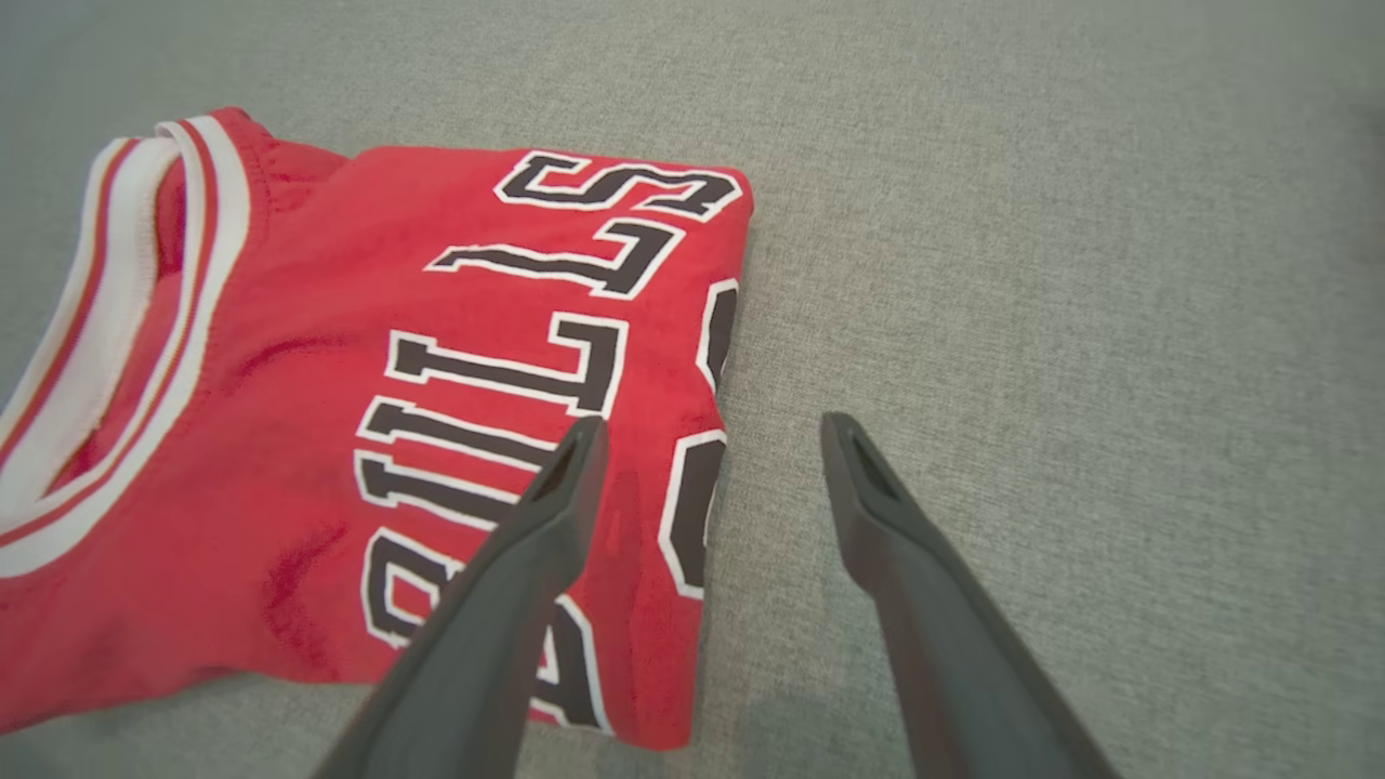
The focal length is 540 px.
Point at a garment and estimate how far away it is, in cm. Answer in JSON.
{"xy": [348, 326], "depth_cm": 14.2}
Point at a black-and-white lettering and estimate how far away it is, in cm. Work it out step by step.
Location: (699, 450)
Opposite edges: (677, 588), (700, 433)
Size in the image = √((700 − 677)² + (588 − 433)²) = 157 px
True size ≈ 3.5 cm
Depth = focal length × true size / size in the image = 540 × 3.5 / 157 = 12.0 cm
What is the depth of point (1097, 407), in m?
0.147
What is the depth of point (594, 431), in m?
0.098
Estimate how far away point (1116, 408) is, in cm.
14.6
